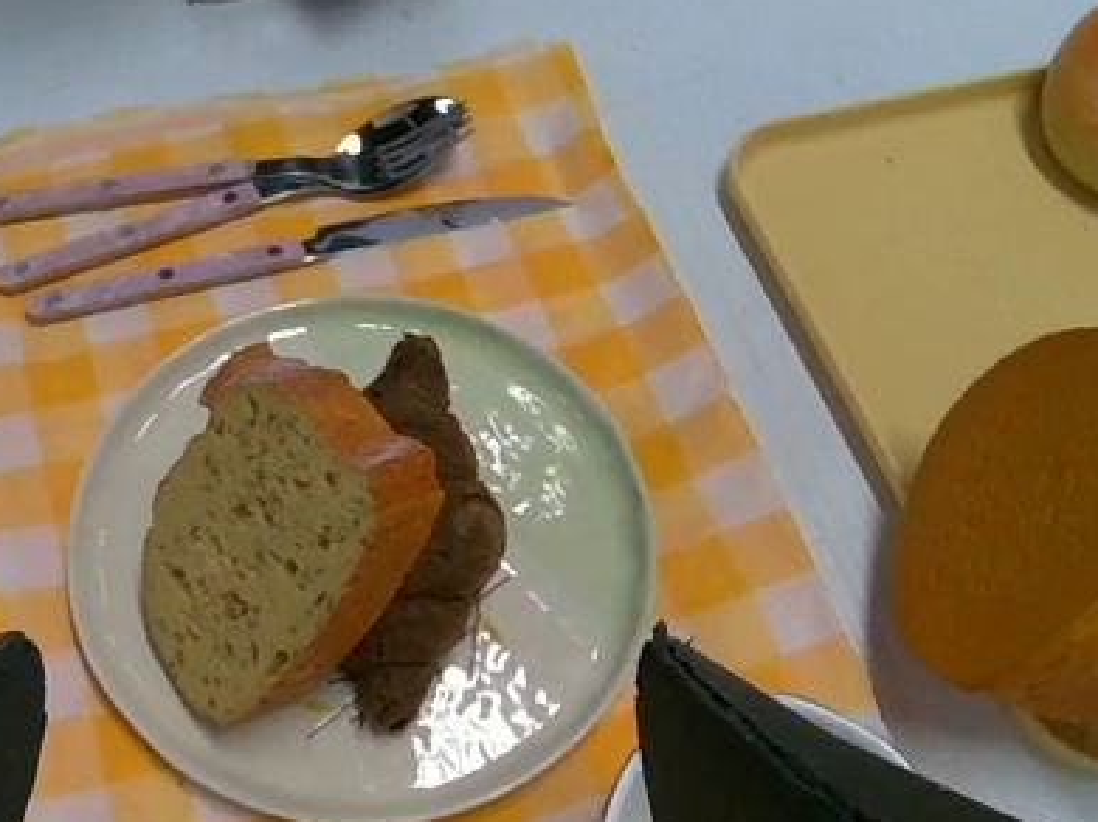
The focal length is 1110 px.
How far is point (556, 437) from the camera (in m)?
0.423
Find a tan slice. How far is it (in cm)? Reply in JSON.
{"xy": [294, 510], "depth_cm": 32.2}
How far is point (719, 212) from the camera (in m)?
0.485
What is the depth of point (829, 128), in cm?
50.0
